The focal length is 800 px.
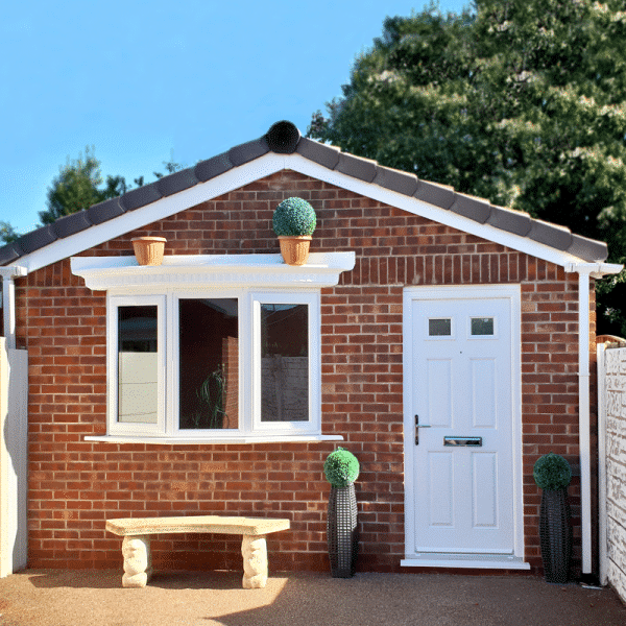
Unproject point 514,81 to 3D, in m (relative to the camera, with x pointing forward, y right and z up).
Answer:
(17.02, 4.30, 4.92)

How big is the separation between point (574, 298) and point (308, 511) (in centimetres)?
282

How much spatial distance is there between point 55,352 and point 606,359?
4.61 meters

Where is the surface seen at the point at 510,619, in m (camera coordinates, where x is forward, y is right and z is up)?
(5.41, 1.34, -2.07)

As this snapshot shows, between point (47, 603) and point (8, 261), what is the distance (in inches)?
113

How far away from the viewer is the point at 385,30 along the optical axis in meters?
20.8

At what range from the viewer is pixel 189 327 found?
6.83 metres

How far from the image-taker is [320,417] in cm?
675

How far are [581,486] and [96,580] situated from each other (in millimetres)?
3988

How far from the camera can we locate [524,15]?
17.3m

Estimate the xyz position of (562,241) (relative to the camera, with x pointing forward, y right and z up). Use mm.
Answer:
(6434, 2010, 575)

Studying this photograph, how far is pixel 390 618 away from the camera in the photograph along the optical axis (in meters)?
5.45

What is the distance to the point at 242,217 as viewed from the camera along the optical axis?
695 cm

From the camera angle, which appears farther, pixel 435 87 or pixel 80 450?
pixel 435 87

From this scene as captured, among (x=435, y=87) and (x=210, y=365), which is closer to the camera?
(x=210, y=365)

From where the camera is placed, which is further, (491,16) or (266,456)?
(491,16)

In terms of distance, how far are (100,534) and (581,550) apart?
13.1 feet

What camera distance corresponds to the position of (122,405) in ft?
22.7

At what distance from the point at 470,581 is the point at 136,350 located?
3366 mm

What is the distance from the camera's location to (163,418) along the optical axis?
6.79 m

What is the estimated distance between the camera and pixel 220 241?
22.8 ft
